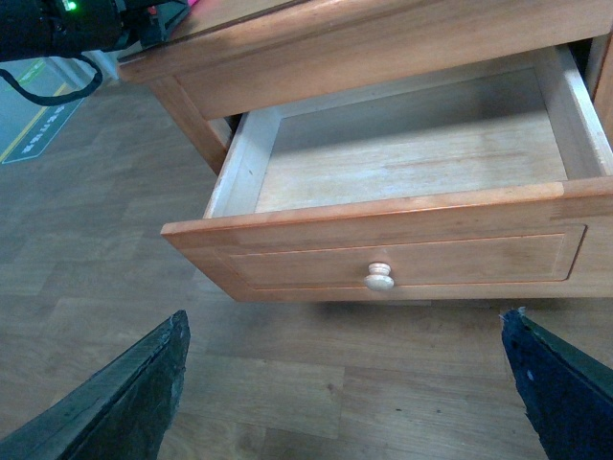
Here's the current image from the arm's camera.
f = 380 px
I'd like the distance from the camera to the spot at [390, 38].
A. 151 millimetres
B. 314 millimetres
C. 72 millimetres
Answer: B. 314 millimetres
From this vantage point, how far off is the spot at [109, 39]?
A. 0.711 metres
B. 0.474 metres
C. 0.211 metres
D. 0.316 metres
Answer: D. 0.316 metres
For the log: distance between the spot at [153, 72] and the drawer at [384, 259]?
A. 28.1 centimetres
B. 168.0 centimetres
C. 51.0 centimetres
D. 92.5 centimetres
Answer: A. 28.1 centimetres
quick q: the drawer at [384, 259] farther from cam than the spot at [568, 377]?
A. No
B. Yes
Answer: B. Yes
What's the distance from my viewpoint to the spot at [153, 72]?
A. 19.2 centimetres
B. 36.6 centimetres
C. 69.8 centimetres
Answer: B. 36.6 centimetres
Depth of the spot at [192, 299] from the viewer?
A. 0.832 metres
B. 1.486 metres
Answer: A. 0.832 metres
